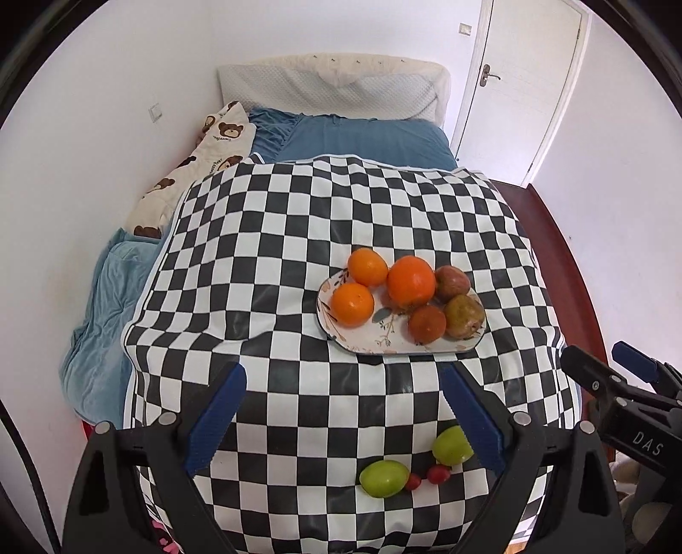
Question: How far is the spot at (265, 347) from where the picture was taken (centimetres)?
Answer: 33 centimeters, roughly.

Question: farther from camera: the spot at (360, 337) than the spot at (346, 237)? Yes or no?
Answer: no

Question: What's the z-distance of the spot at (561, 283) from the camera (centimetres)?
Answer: About 143 centimeters from the camera.

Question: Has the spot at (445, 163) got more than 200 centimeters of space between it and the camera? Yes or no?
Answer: no

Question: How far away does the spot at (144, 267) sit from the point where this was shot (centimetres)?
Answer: It's about 72 centimeters away.

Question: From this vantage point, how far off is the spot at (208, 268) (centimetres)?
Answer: That's 40 centimeters.

